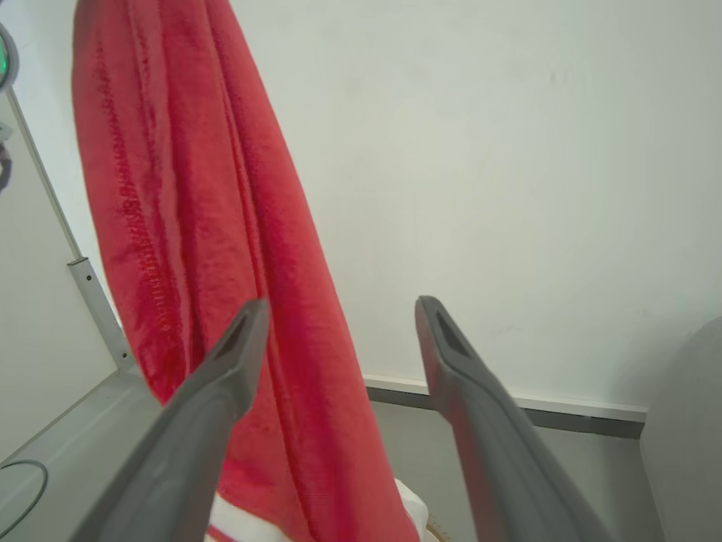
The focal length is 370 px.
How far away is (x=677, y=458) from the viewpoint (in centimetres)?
37.1

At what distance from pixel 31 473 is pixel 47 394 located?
0.537 ft

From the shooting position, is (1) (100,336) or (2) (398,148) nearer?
(2) (398,148)

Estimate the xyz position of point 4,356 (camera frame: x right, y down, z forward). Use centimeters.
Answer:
(-67.8, 16.1, 65.8)

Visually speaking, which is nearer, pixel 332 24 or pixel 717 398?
pixel 717 398

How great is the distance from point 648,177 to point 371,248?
1.278ft

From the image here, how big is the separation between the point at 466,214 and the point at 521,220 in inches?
3.05

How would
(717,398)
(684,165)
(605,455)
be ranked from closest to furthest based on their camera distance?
(717,398), (684,165), (605,455)

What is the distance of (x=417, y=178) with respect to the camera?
1.865 ft

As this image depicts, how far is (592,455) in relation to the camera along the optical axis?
582 millimetres

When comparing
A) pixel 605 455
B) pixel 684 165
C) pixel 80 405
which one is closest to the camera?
pixel 684 165

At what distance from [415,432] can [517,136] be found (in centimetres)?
53.0

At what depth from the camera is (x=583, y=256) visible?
52.7 cm

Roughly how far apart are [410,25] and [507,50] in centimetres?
12.8

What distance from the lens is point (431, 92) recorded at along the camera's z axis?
51.9 centimetres

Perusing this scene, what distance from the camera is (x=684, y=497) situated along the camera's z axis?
0.340 metres

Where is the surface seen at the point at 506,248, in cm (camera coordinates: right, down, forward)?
(21.8, -3.4, 56.0)

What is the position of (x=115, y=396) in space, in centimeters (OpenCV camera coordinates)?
(-61.1, 31.1, 87.6)

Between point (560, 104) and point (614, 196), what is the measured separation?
0.450 feet

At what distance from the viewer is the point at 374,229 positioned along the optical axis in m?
0.625

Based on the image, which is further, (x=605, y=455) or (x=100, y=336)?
(x=100, y=336)

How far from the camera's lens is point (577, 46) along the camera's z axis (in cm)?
44.6

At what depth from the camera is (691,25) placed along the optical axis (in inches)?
15.80
